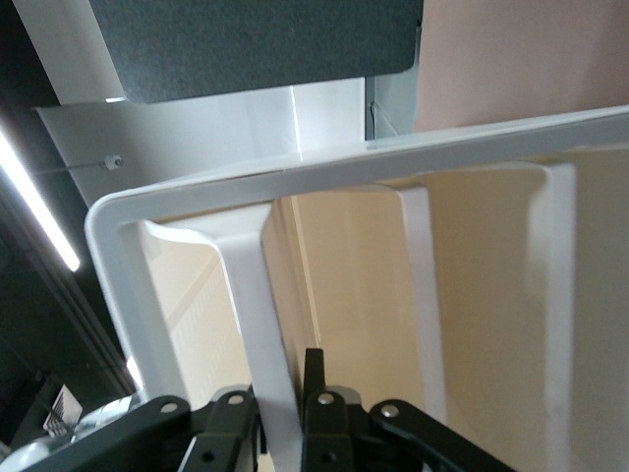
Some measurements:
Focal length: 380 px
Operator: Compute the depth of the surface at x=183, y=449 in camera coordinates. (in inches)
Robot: 4.2 in
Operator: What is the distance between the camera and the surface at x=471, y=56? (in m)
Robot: 0.416 m
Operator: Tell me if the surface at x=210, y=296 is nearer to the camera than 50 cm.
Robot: yes
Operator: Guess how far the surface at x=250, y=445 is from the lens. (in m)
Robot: 0.097 m
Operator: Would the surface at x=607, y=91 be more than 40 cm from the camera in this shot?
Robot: no
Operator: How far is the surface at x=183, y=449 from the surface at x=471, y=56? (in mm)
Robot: 455 mm
